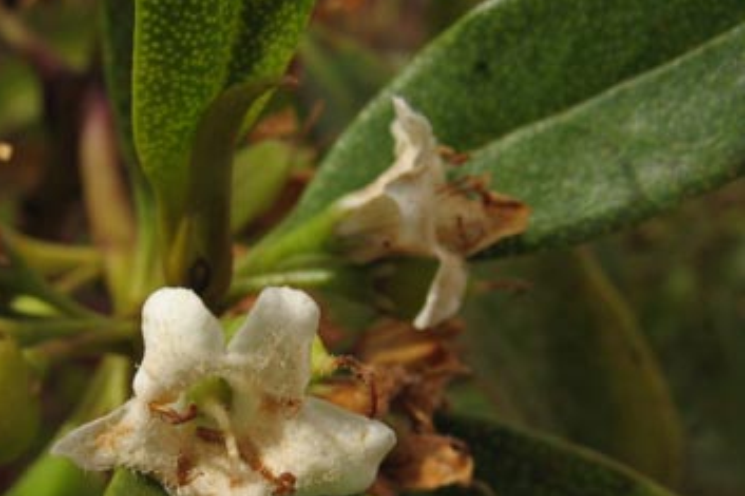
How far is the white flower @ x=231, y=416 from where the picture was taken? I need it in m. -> 0.07 meters
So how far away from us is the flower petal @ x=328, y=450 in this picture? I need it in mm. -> 70 millimeters
